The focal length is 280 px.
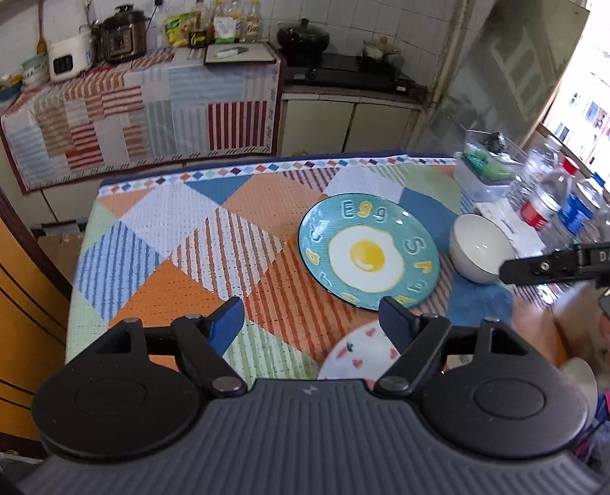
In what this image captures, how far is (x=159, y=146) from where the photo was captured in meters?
1.062

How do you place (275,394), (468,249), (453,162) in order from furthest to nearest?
(453,162), (468,249), (275,394)

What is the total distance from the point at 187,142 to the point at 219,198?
842 mm

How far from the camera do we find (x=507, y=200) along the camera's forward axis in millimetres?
445

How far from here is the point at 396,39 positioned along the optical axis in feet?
4.425

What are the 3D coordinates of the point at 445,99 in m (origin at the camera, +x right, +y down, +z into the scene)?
(0.566, -0.566, 0.985)

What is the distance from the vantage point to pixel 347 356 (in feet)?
0.880

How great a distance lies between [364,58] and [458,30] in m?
0.552

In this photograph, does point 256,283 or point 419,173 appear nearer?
point 256,283

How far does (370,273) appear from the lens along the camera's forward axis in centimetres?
36.4

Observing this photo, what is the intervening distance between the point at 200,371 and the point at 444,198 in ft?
1.783

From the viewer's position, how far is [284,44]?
3.615ft

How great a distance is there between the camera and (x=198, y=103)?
983 mm

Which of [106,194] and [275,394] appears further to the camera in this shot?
[106,194]

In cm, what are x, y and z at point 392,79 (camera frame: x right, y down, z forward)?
(40.7, -76.2, 119.3)

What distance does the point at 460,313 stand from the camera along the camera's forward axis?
0.346 metres

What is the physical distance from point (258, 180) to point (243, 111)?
761mm

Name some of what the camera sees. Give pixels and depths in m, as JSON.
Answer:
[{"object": "patchwork tablecloth", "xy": [183, 235], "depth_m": 0.373}]
